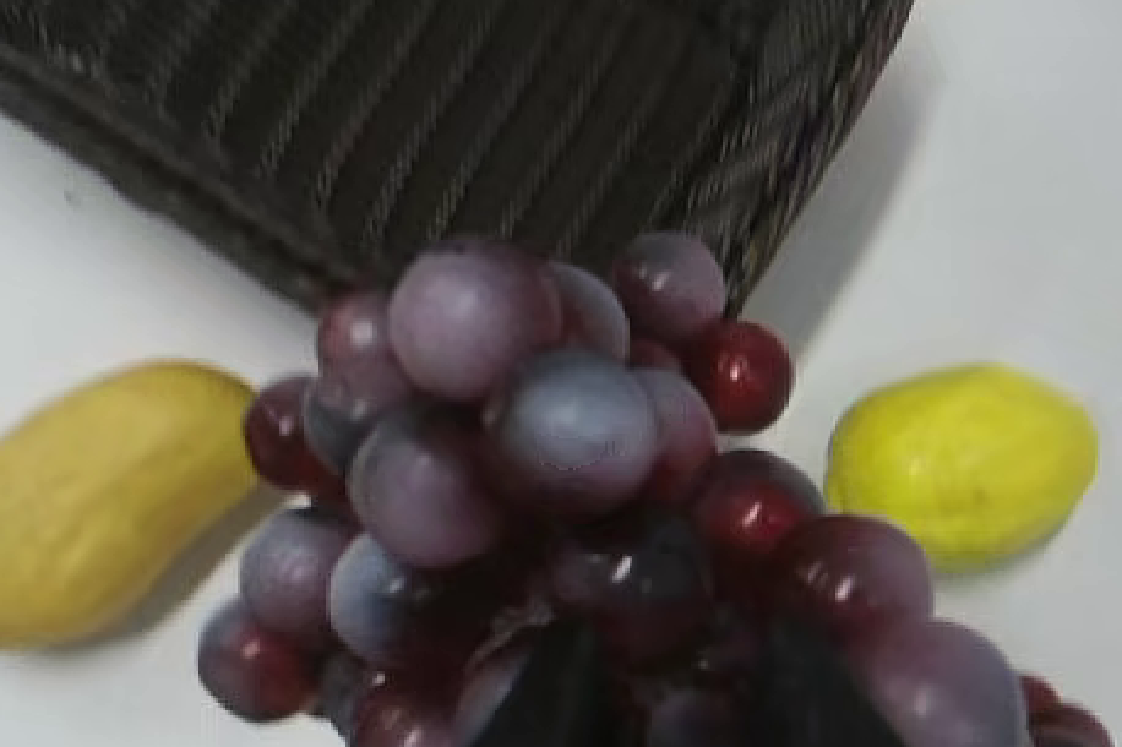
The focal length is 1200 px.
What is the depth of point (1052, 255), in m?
0.434
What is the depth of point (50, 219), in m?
0.433
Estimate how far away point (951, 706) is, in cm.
11.0
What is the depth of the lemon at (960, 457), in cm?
38.8
